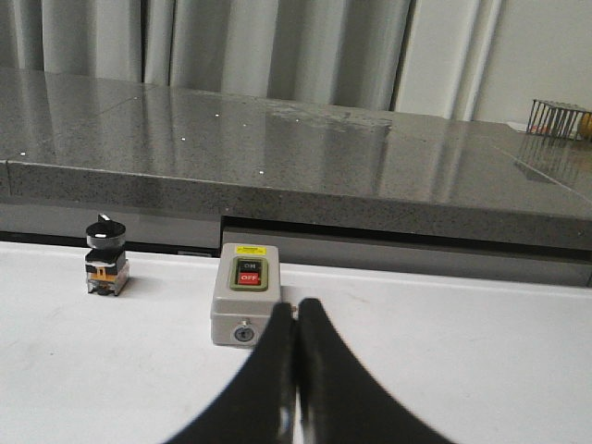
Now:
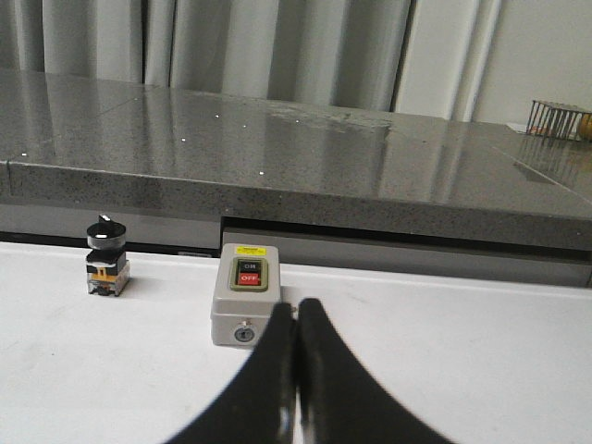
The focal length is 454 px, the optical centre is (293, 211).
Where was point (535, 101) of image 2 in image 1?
[535, 100]
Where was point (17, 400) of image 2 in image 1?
[15, 400]
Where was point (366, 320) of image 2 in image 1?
[367, 320]
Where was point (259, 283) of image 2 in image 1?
[259, 283]
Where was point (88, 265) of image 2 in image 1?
[87, 265]
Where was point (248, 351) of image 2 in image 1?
[248, 350]
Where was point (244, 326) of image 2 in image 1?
[244, 325]
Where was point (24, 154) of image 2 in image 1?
[23, 153]
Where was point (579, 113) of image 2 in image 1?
[580, 112]
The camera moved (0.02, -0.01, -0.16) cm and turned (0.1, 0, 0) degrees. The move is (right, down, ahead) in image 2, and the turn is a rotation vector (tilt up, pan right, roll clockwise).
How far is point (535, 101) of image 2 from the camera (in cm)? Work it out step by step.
In image 1: (535, 100)
Lens distortion: small
Without the rotation = (535, 100) rotated by (-0.1, 0, 0) degrees = (535, 101)
Parallax in x = 535 - 535 = 0 px, too small to triangulate
Depth by eye: about 107.8 cm
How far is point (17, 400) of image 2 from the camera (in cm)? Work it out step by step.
In image 1: (15, 400)
Lens distortion: small
Without the rotation = (15, 400) rotated by (-0.1, 0, 0) degrees = (15, 401)
Parallax in x = 15 - 17 = -2 px, too small to triangulate
Depth by eye: about 32.1 cm
